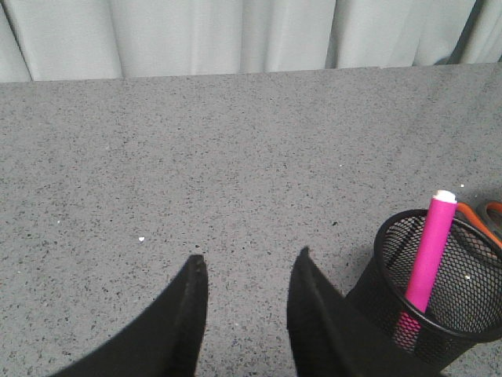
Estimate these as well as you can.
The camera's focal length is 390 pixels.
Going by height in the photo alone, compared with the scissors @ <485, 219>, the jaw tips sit lower.
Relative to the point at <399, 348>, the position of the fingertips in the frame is higher.
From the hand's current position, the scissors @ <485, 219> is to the right.
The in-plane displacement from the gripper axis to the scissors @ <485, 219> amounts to 235 millimeters to the right and 107 millimeters down.
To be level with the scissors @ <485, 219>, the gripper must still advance 245 millimeters.
